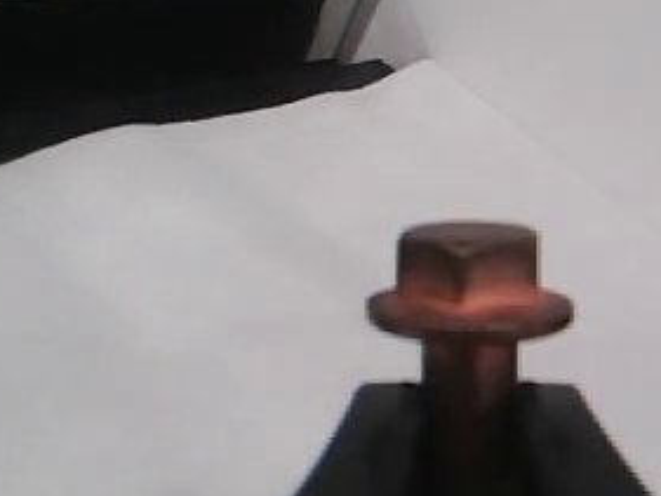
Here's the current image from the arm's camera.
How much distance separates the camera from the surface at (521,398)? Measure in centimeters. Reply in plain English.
The surface at (521,398) appears at a camera distance of 11.0cm.

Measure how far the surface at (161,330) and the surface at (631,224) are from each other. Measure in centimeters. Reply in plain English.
The Euclidean distance from the surface at (161,330) to the surface at (631,224) measures 37.9cm.

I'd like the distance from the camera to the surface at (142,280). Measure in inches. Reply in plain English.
The surface at (142,280) is at a depth of 21.0in.

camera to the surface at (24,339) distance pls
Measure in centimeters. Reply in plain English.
The depth of the surface at (24,339) is 47.9cm.

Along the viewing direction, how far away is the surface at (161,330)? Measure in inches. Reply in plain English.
The depth of the surface at (161,330) is 20.2in.

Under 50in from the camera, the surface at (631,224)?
yep

